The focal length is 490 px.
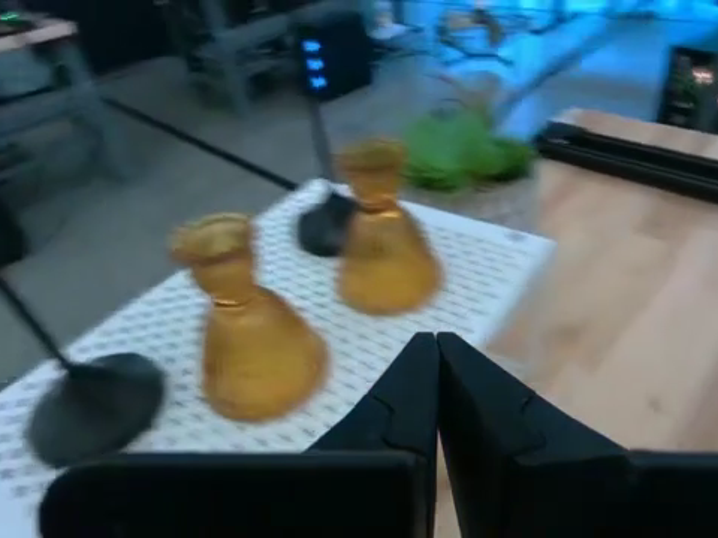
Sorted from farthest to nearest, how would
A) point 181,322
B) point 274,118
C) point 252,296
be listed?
point 274,118, point 181,322, point 252,296

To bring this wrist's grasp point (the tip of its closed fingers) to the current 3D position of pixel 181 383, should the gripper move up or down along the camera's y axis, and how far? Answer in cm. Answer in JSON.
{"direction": "down", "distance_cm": 4.5}

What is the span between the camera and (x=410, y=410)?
0.069 meters

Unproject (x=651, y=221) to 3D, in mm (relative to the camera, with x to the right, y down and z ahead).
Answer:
(344, -55, 544)

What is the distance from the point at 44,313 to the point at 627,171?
218.5cm

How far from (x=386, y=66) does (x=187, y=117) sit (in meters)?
1.595

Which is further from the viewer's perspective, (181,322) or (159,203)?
(159,203)

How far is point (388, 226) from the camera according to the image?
285 millimetres

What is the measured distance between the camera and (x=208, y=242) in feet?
0.712

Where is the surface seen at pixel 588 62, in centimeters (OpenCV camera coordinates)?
(161.5, -145.8, 328.9)

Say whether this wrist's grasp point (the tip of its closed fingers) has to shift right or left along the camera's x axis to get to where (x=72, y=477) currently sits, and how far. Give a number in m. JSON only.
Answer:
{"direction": "left", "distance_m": 0.039}

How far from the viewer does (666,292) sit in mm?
456

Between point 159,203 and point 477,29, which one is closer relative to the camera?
point 159,203

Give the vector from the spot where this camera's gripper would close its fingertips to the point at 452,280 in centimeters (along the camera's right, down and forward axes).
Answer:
(4.3, -1.3, 20.2)

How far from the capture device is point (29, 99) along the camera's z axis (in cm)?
260.2

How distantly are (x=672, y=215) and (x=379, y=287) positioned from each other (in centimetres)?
44.8

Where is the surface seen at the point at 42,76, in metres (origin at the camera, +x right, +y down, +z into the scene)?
(-1.650, -1.006, 2.643)

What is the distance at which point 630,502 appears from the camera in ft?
0.112

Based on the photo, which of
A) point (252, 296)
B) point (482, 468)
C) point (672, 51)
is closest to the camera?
point (482, 468)

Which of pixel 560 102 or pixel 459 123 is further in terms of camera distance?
pixel 560 102

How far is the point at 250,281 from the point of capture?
0.232 m

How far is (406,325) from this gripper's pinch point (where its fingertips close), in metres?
0.178

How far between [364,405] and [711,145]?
0.795 metres

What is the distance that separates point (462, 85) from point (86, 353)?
11.335 ft

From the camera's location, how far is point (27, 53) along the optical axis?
8.449 feet

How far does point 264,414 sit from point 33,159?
138.69 inches

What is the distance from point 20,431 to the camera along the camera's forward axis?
10.60 inches
